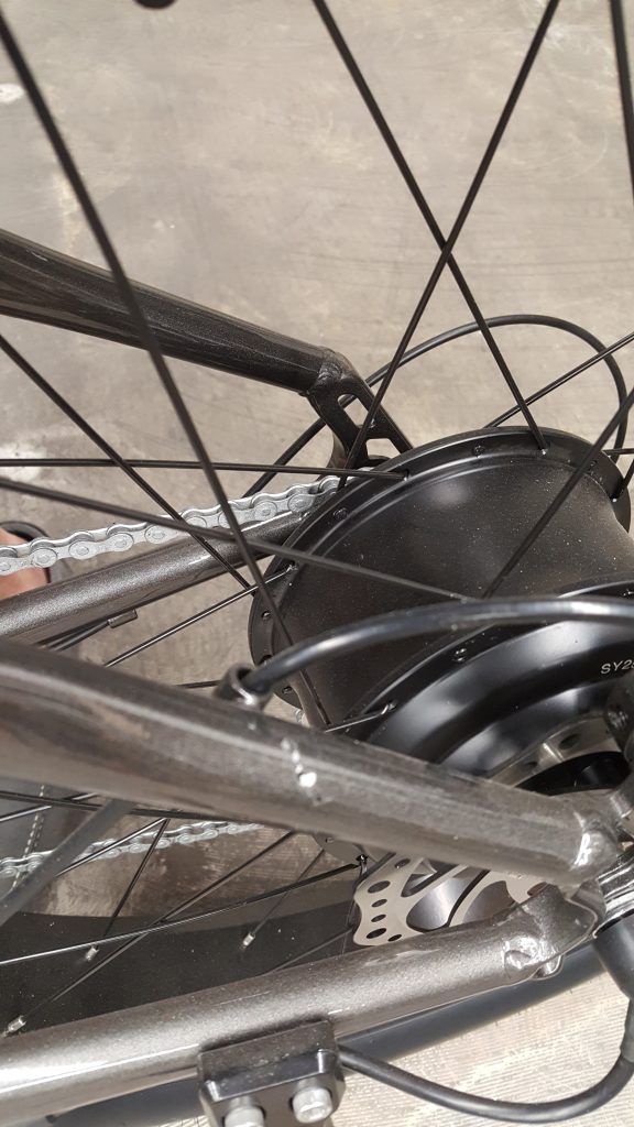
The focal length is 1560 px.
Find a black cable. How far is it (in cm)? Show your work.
Location: (462, 334)
Endpoints: (250, 485), (594, 337)
Size in pixels = sqrt((594 - 250)^2 + (485 - 337)^2) = 374 px
Physical size ≈ 14.0 cm
Depth = focal length * physical size / size in pixels = 1560 * 14.0 / 374 = 58.4 cm
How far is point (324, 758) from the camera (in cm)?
38.2
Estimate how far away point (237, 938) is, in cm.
61.6
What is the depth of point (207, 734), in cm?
37.0
